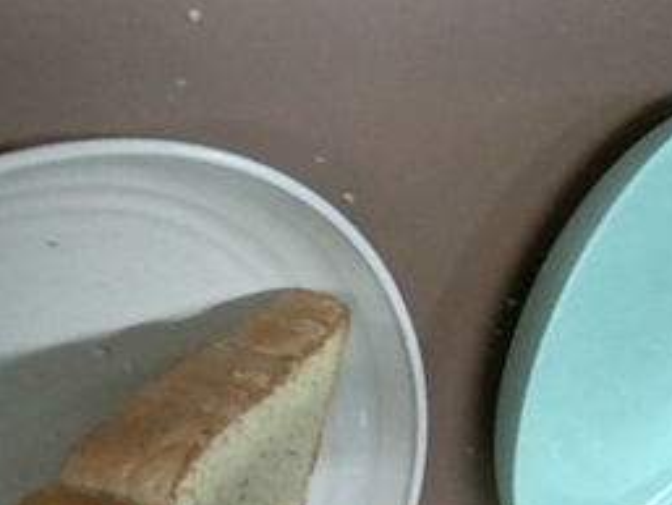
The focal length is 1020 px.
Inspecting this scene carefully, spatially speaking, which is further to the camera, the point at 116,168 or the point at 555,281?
the point at 555,281

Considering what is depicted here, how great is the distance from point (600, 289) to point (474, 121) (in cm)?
9.0

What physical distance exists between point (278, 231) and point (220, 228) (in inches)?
0.59

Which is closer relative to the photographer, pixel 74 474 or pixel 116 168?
pixel 74 474

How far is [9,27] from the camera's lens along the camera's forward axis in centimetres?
20.3

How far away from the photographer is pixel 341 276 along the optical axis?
259mm

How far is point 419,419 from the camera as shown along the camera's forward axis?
282 mm

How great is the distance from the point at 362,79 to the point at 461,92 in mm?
37

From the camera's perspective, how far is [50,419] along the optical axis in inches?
9.03

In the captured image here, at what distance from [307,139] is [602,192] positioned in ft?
0.352

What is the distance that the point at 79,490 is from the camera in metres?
0.168

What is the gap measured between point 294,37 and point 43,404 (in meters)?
0.105

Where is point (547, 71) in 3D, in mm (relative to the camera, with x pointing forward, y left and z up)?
(308, -62, 53)

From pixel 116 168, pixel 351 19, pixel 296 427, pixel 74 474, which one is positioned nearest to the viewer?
pixel 74 474

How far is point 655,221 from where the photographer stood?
0.357 metres

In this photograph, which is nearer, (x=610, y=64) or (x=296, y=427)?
(x=296, y=427)

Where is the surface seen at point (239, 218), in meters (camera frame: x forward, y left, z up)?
(0.237, 0.023, 0.008)

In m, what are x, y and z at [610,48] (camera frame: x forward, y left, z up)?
(0.323, -0.085, 0.063)

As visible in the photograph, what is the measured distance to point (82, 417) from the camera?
23.5cm

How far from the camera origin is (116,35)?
0.218 metres

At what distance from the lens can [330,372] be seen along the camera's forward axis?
24.1cm

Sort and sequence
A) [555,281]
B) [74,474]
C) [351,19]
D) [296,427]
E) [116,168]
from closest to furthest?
[74,474] → [116,168] → [296,427] → [351,19] → [555,281]

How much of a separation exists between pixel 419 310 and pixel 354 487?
2.21 inches
